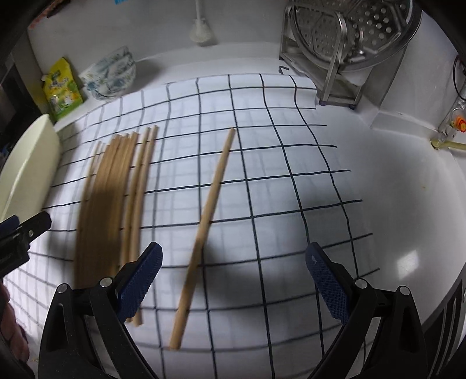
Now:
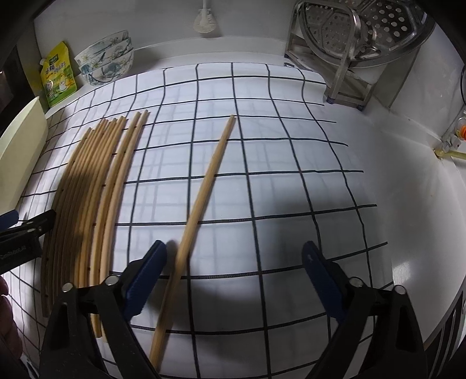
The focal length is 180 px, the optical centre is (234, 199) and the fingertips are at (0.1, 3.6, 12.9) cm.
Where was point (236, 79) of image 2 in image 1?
[234, 91]
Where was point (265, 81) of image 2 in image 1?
[260, 91]
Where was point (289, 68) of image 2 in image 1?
[282, 76]
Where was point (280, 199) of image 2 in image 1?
[274, 199]
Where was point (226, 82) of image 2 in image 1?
[225, 94]
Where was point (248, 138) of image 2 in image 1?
[246, 148]
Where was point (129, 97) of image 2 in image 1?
[137, 112]
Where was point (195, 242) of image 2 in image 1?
[207, 237]
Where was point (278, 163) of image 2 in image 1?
[272, 169]
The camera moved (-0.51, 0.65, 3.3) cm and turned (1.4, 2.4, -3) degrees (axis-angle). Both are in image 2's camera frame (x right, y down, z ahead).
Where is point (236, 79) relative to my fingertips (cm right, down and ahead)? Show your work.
Match in image 1: (234, 91)
Lens distortion: too large to triangulate
Depth by eye ≈ 19.9 cm
Right of the camera ≈ 0.4 cm
Down from the camera ≈ -15.7 cm
From the fingertips = (right, down, depth) − fingertips = (0.4, -15.7, 19.9) − (0.1, 3.6, 12.9) = (0.3, -19.3, 7.0) cm
If I closed now, would that point be between the fingertips? no
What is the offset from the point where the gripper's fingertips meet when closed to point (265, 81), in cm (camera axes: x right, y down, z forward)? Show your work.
Match in image 1: (260, 91)
Lens distortion: too large to triangulate
Depth by eye ≈ 19.8 cm
Right of the camera ≈ 4.1 cm
Down from the camera ≈ -15.5 cm
From the fingertips = (right, down, depth) − fingertips = (4.1, -15.5, 19.8) − (0.1, 3.6, 12.9) = (4.0, -19.1, 6.9) cm
If I closed now, would that point be between the fingertips? no
